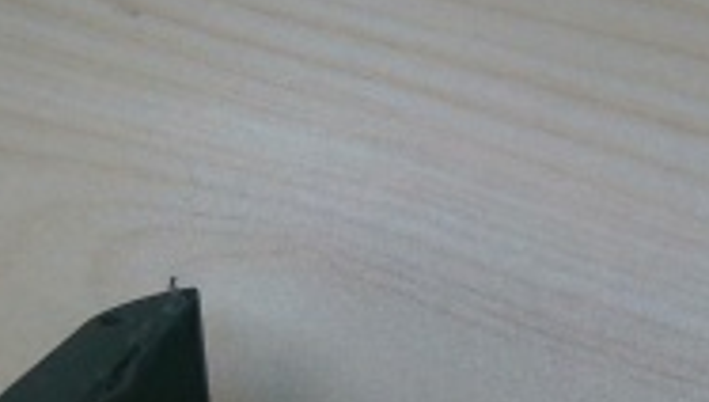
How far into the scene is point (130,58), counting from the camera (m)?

0.144 meters

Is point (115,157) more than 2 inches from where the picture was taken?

yes

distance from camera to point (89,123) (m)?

0.137 meters

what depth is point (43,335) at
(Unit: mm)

116 millimeters

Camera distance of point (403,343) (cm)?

10.9 centimeters

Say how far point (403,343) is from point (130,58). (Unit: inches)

2.7 inches

